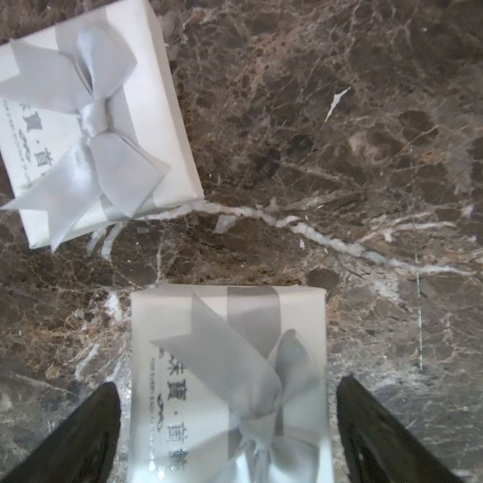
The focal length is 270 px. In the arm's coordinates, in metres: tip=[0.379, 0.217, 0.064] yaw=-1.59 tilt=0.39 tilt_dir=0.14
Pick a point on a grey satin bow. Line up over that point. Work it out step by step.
Grey satin bow: at (63, 83)
Where the gripper would land: (235, 332)
Offset right in the picture ≈ -0.061 m
Offset up in the picture ≈ 0.104 m
Picture right, in the arm's axes = (cos(yaw), sin(yaw)) = (cos(-1.59), sin(-1.59)) = (-0.019, -1.000)
Picture up, in the arm's axes = (-sin(yaw), cos(yaw)) = (1.000, -0.019)
Move = offset right × picture right + offset up × picture up = -0.061 × (-0.019, -1.000) + 0.104 × (1.000, -0.019) = (0.105, 0.059) m
Goal = tip + move = (0.379, 0.217) + (0.105, 0.059) = (0.484, 0.276) m
Length of the move = √(0.105² + 0.059²) = 0.120 m
Lined up before moving (within 0.02 m)? 0.120 ≥ 0.02, so no
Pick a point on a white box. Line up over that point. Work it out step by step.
White box: at (144, 109)
Where the gripper would land: (235, 332)
Offset right in the picture ≈ -0.033 m
Offset up in the picture ≈ 0.095 m
Picture right, in the arm's axes = (cos(yaw), sin(yaw)) = (cos(-1.59), sin(-1.59)) = (-0.019, -1.000)
Picture up, in the arm's axes = (-sin(yaw), cos(yaw)) = (1.000, -0.019)
Move = offset right × picture right + offset up × picture up = -0.033 × (-0.019, -1.000) + 0.095 × (1.000, -0.019) = (0.096, 0.031) m
Goal = tip + move = (0.379, 0.217) + (0.096, 0.031) = (0.475, 0.248) m
Length of the move = √(0.096² + 0.031²) = 0.101 m
Lined up before moving (within 0.02 m)? 0.101 ≥ 0.02, so no
